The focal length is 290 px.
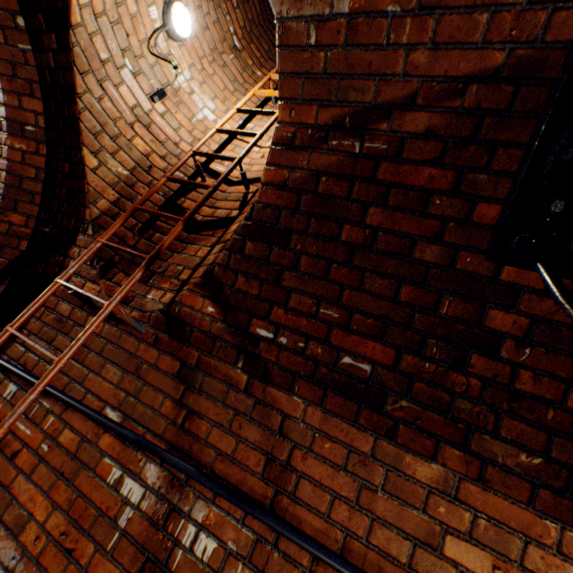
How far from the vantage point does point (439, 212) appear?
44.7 inches

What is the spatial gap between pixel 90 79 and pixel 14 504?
2.50m

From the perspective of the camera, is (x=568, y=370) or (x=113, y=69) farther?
(x=113, y=69)

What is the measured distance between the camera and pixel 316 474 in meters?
1.21

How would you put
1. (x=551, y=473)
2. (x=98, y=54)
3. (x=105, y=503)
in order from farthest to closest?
(x=98, y=54) > (x=105, y=503) > (x=551, y=473)

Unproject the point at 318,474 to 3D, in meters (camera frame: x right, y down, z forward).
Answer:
(0.13, 0.79, 1.21)

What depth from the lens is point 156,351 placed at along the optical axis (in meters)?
1.62

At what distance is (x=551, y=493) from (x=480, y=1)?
1652 mm

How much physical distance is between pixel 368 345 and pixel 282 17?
1.42 meters

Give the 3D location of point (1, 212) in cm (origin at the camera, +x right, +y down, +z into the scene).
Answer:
(-199, -52, 200)

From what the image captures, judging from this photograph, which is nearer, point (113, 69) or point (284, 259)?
point (284, 259)

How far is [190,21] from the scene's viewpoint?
2.29 metres

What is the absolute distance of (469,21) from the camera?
36.9 inches

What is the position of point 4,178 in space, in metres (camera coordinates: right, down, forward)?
(-1.95, -0.75, 1.98)

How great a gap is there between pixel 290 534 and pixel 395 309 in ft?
3.21

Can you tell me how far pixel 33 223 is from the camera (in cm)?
219

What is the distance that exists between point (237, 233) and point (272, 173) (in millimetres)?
351

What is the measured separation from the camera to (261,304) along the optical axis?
1.46 metres

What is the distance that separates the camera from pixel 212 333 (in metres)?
1.53

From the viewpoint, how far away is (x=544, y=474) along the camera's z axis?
100 cm

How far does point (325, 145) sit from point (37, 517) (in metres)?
2.20

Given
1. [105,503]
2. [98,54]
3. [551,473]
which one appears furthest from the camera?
[98,54]

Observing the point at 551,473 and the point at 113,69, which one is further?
the point at 113,69
